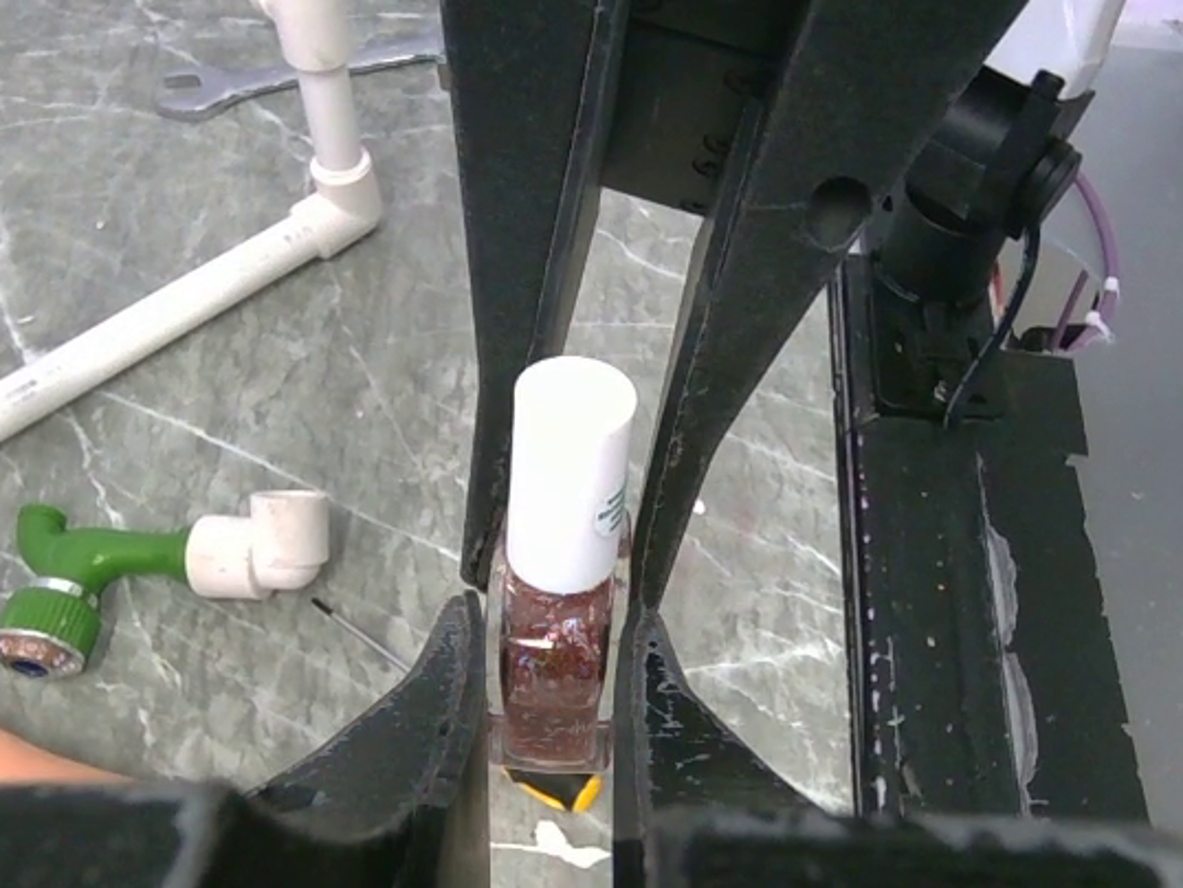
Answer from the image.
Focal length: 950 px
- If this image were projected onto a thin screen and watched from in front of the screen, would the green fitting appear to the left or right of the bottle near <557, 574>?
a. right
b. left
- b
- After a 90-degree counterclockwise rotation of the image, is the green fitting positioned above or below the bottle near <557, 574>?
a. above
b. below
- b
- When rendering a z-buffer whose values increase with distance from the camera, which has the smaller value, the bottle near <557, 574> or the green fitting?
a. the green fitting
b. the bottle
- b
